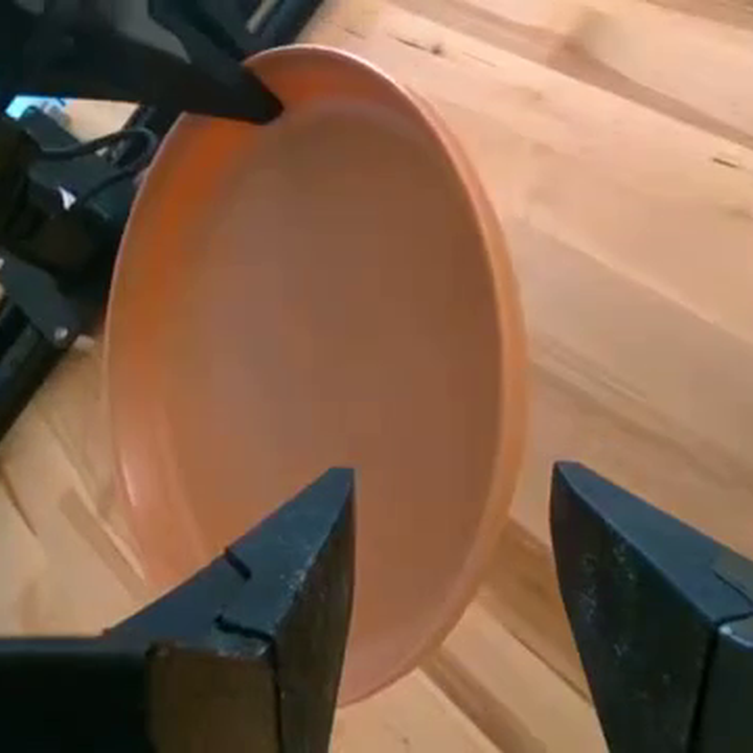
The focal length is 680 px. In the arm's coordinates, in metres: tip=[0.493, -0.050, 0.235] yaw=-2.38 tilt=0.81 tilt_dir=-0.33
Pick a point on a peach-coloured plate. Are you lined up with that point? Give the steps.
Peach-coloured plate: pixel (316, 346)
Spot straight below the gripper: (640, 571)
Offset right in the image ≈ -0.063 m
Offset up in the image ≈ 0.057 m
Image right, in the arm's axes = (cos(yaw), sin(yaw)) = (cos(-2.38), sin(-2.38)) = (-0.724, -0.690)
Image up, in the arm's axes = (-sin(yaw), cos(yaw)) = (0.690, -0.724)
Move = offset right × image right + offset up × image up = -0.063 × (-0.724, -0.690) + 0.057 × (0.690, -0.724) = (0.085, 0.002) m
Goal = tip + move = (0.493, -0.050) + (0.085, 0.002) = (0.578, -0.048) m
Length of the move = √(0.085² + 0.002²) = 0.085 m
Lined up (within 0.02 m)? 0.085 ≥ 0.02, so no
